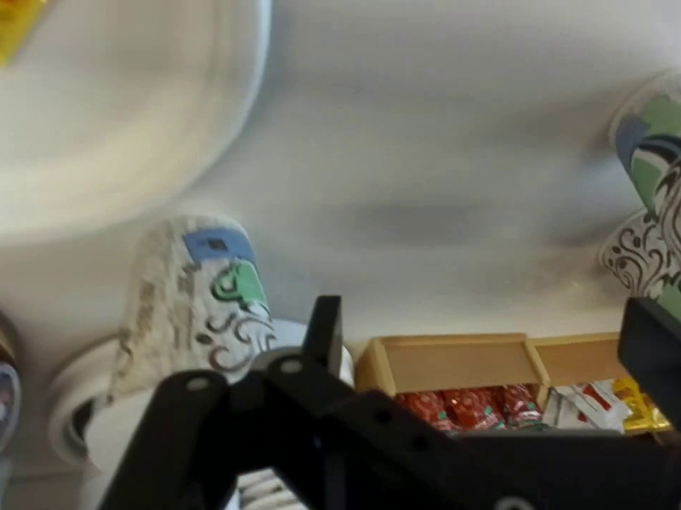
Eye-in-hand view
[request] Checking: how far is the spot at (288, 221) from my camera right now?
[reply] 11.6in
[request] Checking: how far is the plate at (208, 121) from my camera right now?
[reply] 9.3in
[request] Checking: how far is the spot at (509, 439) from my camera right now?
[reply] 3.6in
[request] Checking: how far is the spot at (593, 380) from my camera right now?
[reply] 18.1in
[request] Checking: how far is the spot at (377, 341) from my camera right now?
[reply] 16.3in
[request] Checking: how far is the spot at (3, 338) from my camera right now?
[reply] 12.1in
